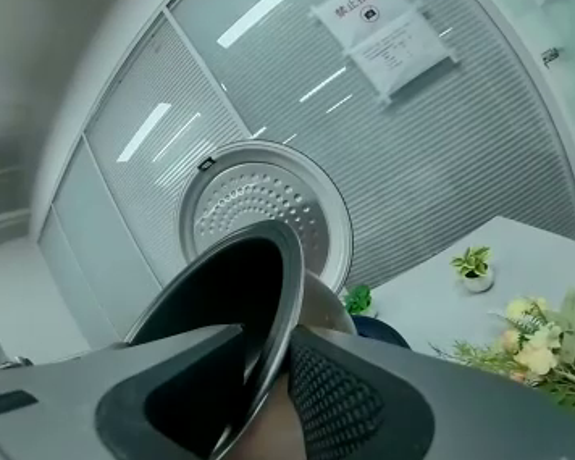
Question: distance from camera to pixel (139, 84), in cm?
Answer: Looking through the camera, pixel (139, 84) is about 110.9 centimetres away.

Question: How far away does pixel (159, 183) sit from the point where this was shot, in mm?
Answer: Pixel (159, 183) lies at roughly 1249 millimetres from the camera.

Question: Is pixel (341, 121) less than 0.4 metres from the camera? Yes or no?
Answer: No

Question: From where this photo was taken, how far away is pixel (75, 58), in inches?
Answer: Seen from the camera, pixel (75, 58) lies at a depth of 46.8 inches.

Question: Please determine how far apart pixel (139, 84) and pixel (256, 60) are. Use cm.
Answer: From pixel (139, 84) to pixel (256, 60) it is 76.0 centimetres.

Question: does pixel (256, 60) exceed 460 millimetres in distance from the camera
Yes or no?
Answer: Yes

